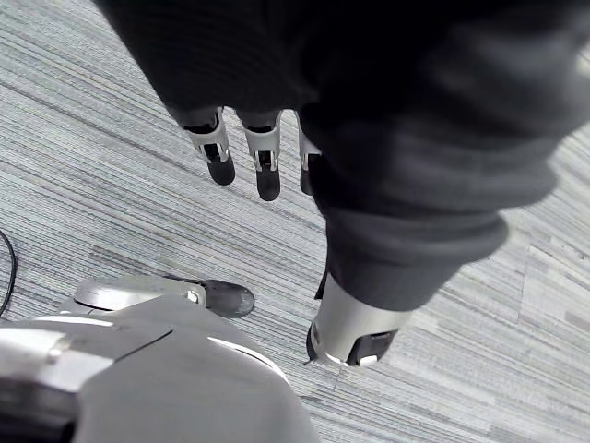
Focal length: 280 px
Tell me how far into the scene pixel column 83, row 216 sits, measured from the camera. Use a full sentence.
The estimated depth of pixel column 83, row 216 from the camera is 19.3 inches.
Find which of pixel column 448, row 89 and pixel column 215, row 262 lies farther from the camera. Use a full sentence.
Between pixel column 215, row 262 and pixel column 448, row 89, the one that lies farther from the camera is pixel column 215, row 262.
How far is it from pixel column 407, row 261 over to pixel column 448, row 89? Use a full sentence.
Pixel column 448, row 89 lies at a distance from pixel column 407, row 261 of about 1.8 inches.
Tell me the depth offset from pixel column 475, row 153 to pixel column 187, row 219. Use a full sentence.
In this image, pixel column 187, row 219 is behind pixel column 475, row 153 by roughly 18.5 inches.
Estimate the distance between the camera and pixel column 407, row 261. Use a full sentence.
From the lens, pixel column 407, row 261 is about 3.2 inches away.
